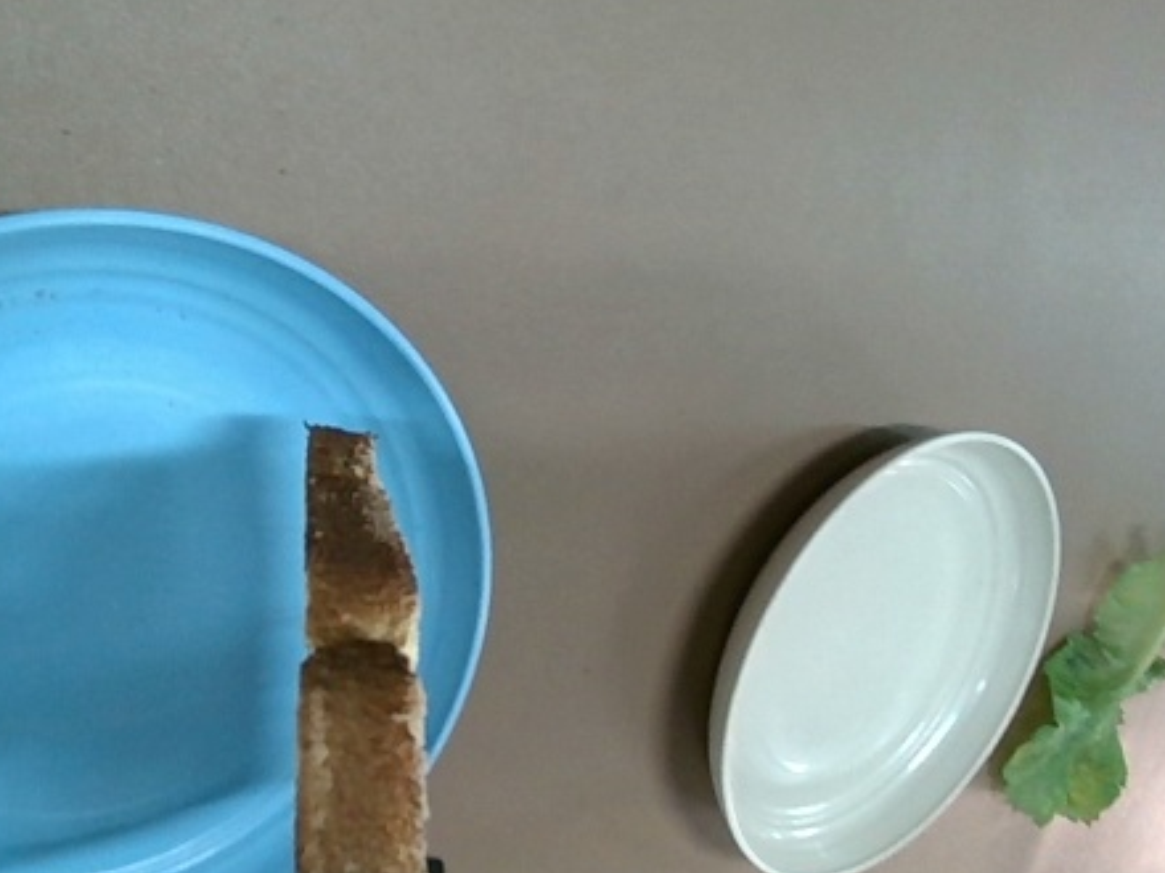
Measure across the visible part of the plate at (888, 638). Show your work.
Actual size ≈ 19.5 cm
Edges: (763, 866), (1002, 436)
Size in the image = √((1002 - 763)² + (866 - 436)²) = 492 px
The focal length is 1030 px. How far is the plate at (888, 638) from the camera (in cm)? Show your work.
Depth = focal length × actual size / size in the image = 1030 × 19.5 / 492 = 40.8 cm
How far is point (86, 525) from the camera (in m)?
0.239
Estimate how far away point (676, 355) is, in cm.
33.0
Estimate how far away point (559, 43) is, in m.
0.274
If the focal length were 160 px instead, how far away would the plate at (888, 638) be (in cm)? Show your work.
Depth = focal length × actual size / size in the image = 160 × 19.5 / 492 = 6.3 cm
